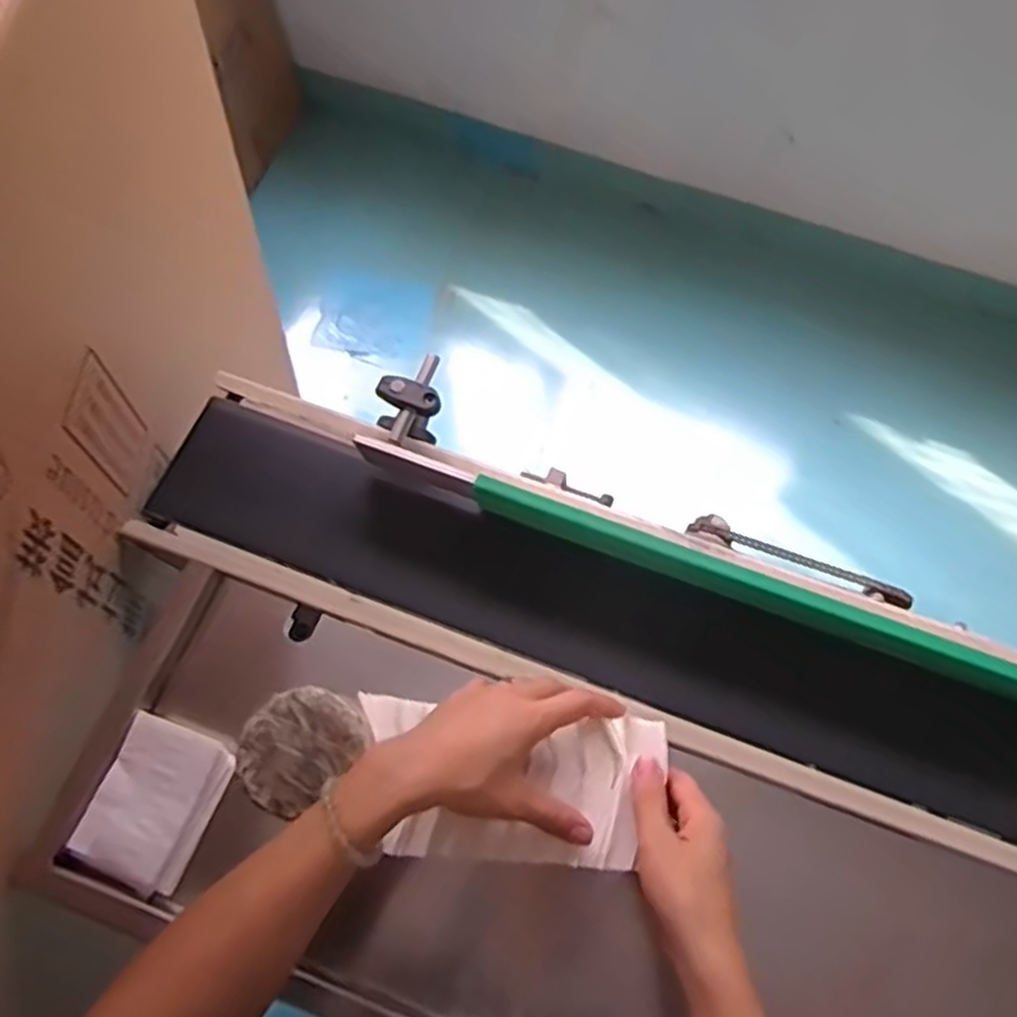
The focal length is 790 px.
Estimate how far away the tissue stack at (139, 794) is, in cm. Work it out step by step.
Edges: (193, 730), (112, 880)
Real span ~ 12.2 cm
Span in pixels = sqrt((193 - 112)**2 + (880 - 730)**2) = 170 px
Depth = focal length * real span / span in pixels = 790 * 12.2 / 170 = 56.7 cm
